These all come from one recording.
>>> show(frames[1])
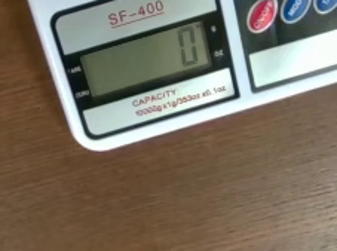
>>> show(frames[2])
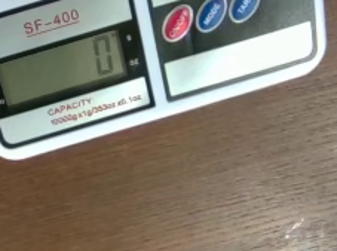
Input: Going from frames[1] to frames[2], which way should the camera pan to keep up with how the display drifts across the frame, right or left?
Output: Left.
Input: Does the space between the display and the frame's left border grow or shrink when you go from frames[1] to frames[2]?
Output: Shrink.
